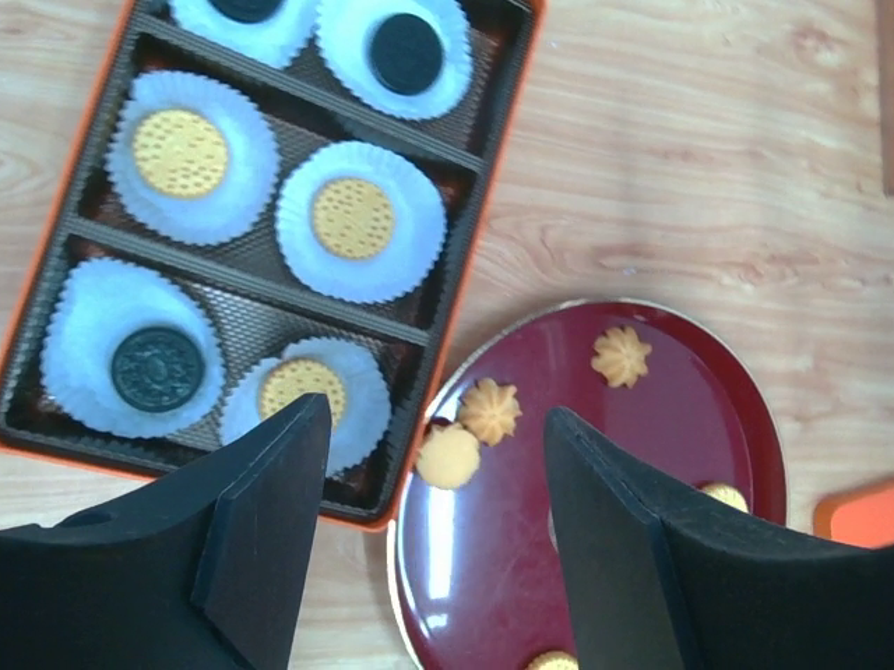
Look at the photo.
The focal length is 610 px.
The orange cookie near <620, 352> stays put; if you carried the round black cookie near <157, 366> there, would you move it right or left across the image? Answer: Right
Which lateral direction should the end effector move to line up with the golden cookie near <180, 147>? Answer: Left
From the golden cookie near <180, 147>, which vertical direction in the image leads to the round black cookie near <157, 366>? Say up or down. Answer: Down
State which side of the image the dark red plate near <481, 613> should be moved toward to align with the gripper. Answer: Left
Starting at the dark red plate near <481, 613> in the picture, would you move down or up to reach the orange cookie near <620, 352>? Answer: Up
